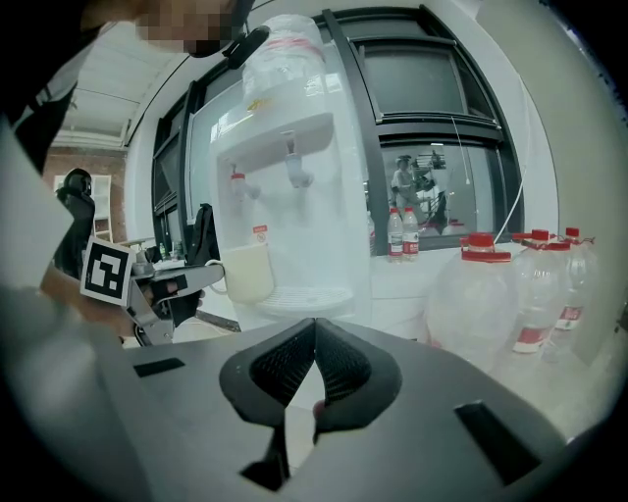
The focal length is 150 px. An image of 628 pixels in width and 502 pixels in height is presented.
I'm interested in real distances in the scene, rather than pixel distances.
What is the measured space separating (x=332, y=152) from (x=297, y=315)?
0.276 meters

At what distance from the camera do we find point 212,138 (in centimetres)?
25.0

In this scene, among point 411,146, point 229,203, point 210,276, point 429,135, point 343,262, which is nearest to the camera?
point 210,276

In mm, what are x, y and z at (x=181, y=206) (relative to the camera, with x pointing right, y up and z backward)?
(-1389, 416, -1199)

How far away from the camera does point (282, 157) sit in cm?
24.9

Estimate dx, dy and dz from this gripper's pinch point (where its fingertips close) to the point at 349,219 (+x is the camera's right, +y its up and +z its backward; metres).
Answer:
(0.057, 0.093, -0.104)

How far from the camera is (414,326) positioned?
0.353 metres

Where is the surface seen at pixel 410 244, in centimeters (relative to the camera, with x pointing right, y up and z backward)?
(38.5, 0.8, -54.1)

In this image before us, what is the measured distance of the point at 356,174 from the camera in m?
0.197

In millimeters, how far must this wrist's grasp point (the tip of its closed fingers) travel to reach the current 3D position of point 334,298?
135

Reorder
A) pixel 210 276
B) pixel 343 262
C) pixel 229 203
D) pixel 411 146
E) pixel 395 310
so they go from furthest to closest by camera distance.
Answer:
pixel 411 146 → pixel 395 310 → pixel 229 203 → pixel 343 262 → pixel 210 276

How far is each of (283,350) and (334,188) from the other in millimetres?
228

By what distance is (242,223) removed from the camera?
0.295 meters

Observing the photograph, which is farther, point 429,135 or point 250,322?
point 429,135

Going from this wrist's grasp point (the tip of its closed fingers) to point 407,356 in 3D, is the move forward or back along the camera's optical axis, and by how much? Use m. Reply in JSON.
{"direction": "back", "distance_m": 0.053}

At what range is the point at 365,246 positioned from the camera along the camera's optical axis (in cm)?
21.1

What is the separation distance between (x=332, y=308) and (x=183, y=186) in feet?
6.181

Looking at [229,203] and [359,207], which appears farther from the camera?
[229,203]

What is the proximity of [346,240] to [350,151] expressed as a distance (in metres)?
0.138

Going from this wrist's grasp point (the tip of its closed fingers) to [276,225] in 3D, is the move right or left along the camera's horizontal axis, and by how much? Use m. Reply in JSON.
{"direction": "left", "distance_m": 0.067}

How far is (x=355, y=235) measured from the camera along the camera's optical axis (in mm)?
212

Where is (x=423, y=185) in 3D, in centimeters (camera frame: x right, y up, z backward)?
(65.9, 37.1, -75.3)

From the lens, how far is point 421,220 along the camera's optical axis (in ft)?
2.604

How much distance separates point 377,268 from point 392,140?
70.8cm

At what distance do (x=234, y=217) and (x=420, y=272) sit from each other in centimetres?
64.5

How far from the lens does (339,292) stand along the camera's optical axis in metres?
0.244

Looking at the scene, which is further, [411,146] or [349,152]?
[411,146]
